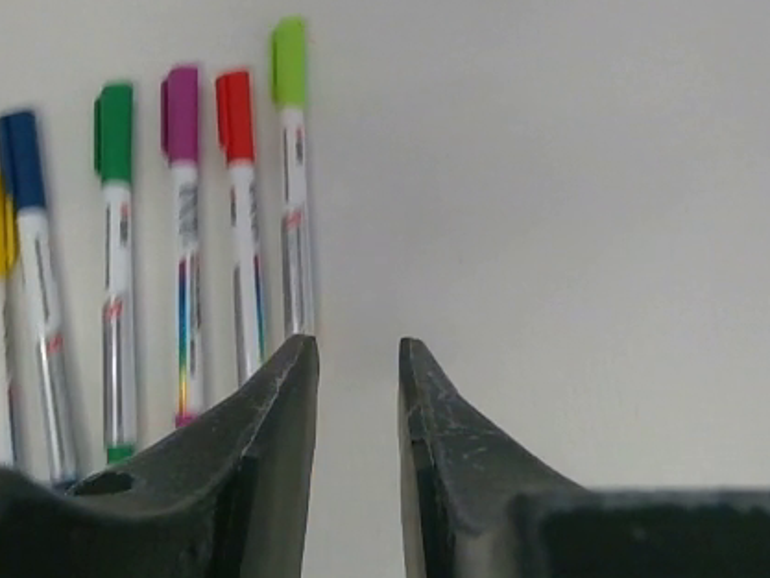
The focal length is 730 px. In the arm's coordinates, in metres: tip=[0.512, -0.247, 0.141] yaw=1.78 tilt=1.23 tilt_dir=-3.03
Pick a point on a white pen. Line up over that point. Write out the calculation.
White pen: at (17, 144)
Going straight down, the gripper lands at: (303, 431)
Error right in the image ≈ -0.109 m
Error up in the image ≈ 0.094 m
Image right, in the arm's axes = (cos(yaw), sin(yaw)) = (cos(1.78), sin(1.78)) = (-0.208, 0.978)
Image up, in the arm's axes = (-sin(yaw), cos(yaw)) = (-0.978, -0.208)
Move = error right · image right + error up · image up = -0.109 · (-0.208, 0.978) + 0.094 · (-0.978, -0.208) = (-0.069, -0.126) m
New position = tip + move = (0.512, -0.247) + (-0.069, -0.126) = (0.443, -0.373) m
Distance to move = √((-0.069)² + (-0.126)²) = 0.144 m
Lined up before moving (within 0.02 m)? 0.144 ≥ 0.02, so no
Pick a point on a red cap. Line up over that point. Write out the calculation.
Red cap: at (235, 115)
Going straight down, the gripper lands at: (303, 431)
Error right in the image ≈ -0.034 m
Error up in the image ≈ 0.119 m
Image right, in the arm's axes = (cos(yaw), sin(yaw)) = (cos(1.78), sin(1.78)) = (-0.208, 0.978)
Image up, in the arm's axes = (-sin(yaw), cos(yaw)) = (-0.978, -0.208)
Move = error right · image right + error up · image up = -0.034 · (-0.208, 0.978) + 0.119 · (-0.978, -0.208) = (-0.109, -0.058) m
New position = tip + move = (0.512, -0.247) + (-0.109, -0.058) = (0.403, -0.305) m
Distance to move = √((-0.109)² + (-0.058)²) = 0.123 m
Lined up before moving (within 0.02 m)? 0.123 ≥ 0.02, so no
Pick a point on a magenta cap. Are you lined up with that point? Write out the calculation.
Magenta cap: at (181, 87)
Going straight down, the gripper lands at: (303, 431)
Error right in the image ≈ -0.056 m
Error up in the image ≈ 0.126 m
Image right, in the arm's axes = (cos(yaw), sin(yaw)) = (cos(1.78), sin(1.78)) = (-0.208, 0.978)
Image up, in the arm's axes = (-sin(yaw), cos(yaw)) = (-0.978, -0.208)
Move = error right · image right + error up · image up = -0.056 · (-0.208, 0.978) + 0.126 · (-0.978, -0.208) = (-0.112, -0.081) m
New position = tip + move = (0.512, -0.247) + (-0.112, -0.081) = (0.400, -0.328) m
Distance to move = √((-0.112)² + (-0.081)²) = 0.138 m
Lined up (within 0.02 m)? 0.138 ≥ 0.02, so no
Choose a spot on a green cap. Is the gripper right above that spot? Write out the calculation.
Green cap: at (117, 102)
Going straight down, the gripper lands at: (303, 431)
Error right in the image ≈ -0.078 m
Error up in the image ≈ 0.117 m
Image right, in the arm's axes = (cos(yaw), sin(yaw)) = (cos(1.78), sin(1.78)) = (-0.208, 0.978)
Image up, in the arm's axes = (-sin(yaw), cos(yaw)) = (-0.978, -0.208)
Move = error right · image right + error up · image up = -0.078 · (-0.208, 0.978) + 0.117 · (-0.978, -0.208) = (-0.098, -0.101) m
New position = tip + move = (0.512, -0.247) + (-0.098, -0.101) = (0.414, -0.348) m
Distance to move = √((-0.098)² + (-0.101)²) = 0.141 m
Lined up (within 0.02 m)? 0.141 ≥ 0.02, so no
